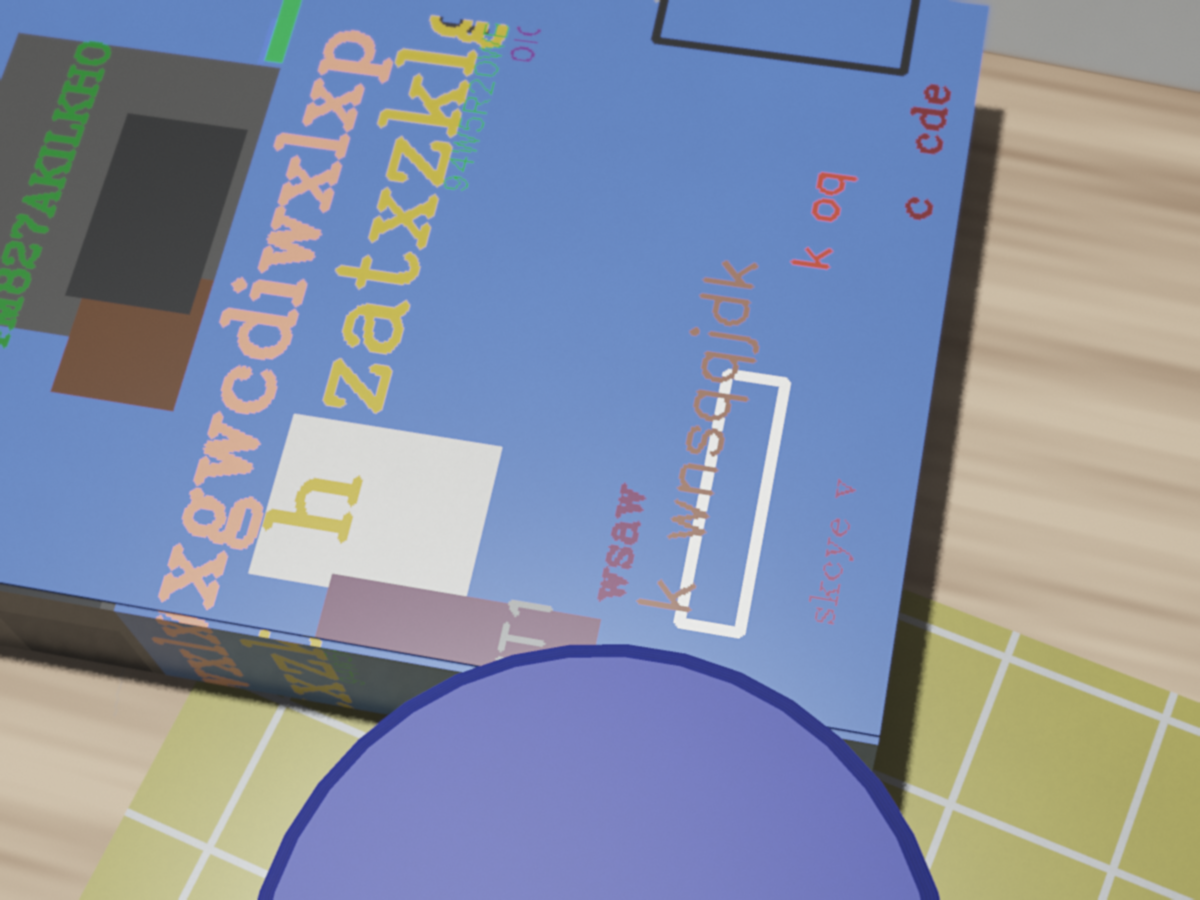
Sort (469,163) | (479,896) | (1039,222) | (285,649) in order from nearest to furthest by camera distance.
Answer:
(479,896)
(285,649)
(469,163)
(1039,222)

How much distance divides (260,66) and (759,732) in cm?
17.2

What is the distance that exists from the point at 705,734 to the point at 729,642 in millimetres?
90

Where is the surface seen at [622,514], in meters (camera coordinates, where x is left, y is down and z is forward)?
(-0.003, 0.009, 0.287)

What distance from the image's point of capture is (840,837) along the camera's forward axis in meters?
0.184

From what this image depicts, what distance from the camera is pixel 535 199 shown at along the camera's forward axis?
309 millimetres

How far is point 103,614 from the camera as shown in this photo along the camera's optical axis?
0.289 m

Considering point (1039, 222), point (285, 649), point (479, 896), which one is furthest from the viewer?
point (1039, 222)

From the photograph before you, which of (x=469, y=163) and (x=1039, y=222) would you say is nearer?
(x=469, y=163)

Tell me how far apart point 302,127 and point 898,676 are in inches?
4.83

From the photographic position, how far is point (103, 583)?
0.943 ft

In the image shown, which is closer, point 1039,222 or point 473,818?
point 473,818

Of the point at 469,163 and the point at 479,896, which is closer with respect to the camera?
the point at 479,896

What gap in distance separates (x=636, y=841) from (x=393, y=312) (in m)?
0.134

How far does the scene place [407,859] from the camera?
0.185 meters

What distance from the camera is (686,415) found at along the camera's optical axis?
29.2cm

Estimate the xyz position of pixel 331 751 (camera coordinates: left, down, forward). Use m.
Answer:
(0.040, 0.045, 0.306)

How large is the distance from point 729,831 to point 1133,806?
0.129m

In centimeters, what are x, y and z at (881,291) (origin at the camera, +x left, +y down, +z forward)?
(-4.1, -2.3, 29.9)

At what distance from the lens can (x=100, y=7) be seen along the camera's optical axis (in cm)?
32.8

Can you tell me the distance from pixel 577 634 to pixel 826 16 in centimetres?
10.7

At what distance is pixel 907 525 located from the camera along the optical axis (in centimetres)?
28.3

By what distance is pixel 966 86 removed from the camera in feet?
1.024
